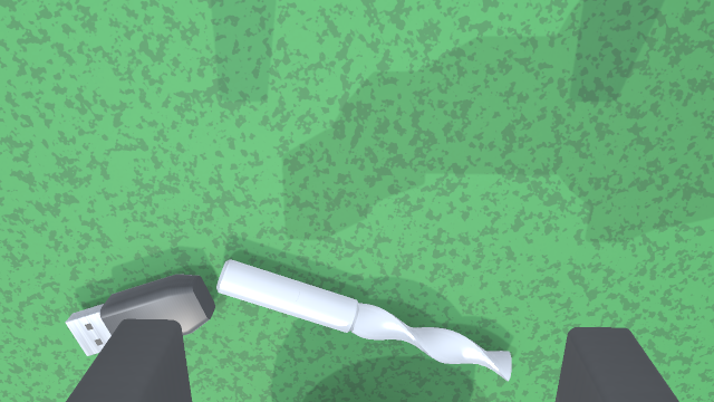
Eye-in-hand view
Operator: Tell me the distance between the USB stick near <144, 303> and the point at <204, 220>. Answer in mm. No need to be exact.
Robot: 26
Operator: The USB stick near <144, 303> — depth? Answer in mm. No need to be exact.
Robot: 145
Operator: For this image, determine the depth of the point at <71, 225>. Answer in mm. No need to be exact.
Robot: 149
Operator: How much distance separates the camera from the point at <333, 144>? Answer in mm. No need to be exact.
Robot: 139
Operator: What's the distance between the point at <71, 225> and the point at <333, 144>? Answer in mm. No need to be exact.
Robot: 73
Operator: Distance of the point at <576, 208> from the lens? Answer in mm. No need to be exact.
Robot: 144
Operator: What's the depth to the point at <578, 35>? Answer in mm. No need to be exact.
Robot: 128
